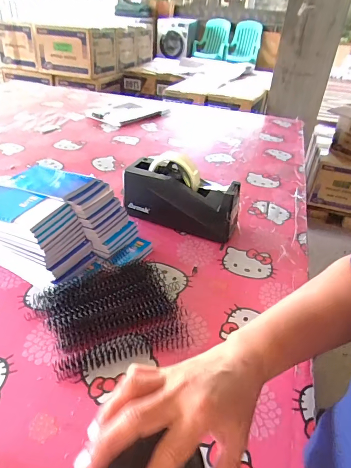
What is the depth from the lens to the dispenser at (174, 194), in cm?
60.8
